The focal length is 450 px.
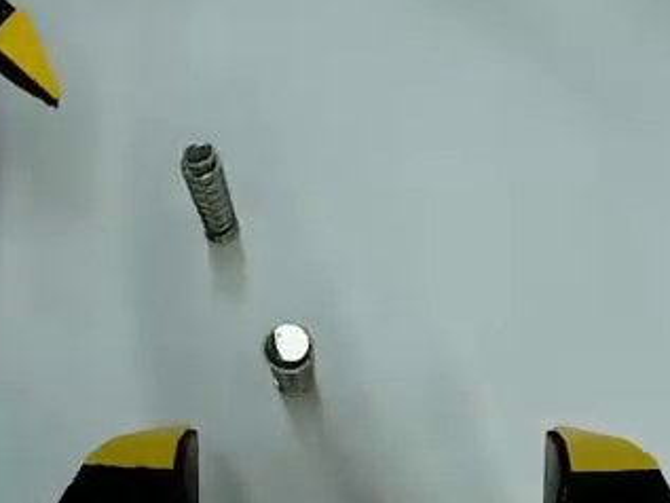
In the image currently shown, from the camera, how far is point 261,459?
163 millimetres

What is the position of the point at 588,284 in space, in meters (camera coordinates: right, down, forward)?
(0.133, 0.018, 0.209)

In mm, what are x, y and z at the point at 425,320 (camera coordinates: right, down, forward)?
(40, 31, 195)

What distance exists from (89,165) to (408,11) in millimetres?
252

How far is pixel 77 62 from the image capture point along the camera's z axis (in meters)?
0.261

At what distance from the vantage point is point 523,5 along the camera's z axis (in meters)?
0.334

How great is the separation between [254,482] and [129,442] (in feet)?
0.283

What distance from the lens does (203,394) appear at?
17.3cm

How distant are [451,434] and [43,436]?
0.586 feet

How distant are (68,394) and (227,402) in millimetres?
74

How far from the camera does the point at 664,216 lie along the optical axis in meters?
0.236

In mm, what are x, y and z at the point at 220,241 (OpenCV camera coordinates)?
(-54, -4, 205)

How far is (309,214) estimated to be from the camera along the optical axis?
21.6 cm

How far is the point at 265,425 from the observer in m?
0.169

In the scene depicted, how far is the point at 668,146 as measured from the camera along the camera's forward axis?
0.269 meters

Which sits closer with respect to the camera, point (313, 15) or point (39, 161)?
point (39, 161)

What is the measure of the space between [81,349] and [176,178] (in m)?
0.099

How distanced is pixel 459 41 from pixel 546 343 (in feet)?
0.732

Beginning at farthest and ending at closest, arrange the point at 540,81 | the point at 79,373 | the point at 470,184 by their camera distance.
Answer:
the point at 540,81
the point at 470,184
the point at 79,373

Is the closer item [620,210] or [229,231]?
[229,231]

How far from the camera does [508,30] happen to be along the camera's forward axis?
309 mm

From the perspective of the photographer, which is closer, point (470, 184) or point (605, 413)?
point (605, 413)

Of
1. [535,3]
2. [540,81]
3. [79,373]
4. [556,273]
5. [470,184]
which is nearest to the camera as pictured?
[79,373]
